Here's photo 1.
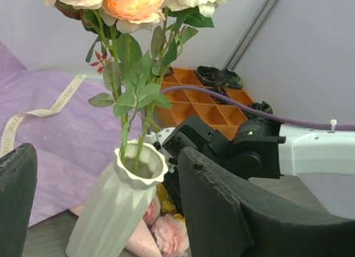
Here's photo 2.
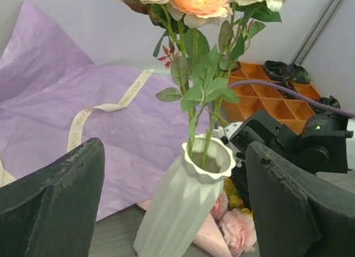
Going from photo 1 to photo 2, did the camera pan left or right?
Left.
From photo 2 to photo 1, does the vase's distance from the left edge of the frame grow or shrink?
Shrink.
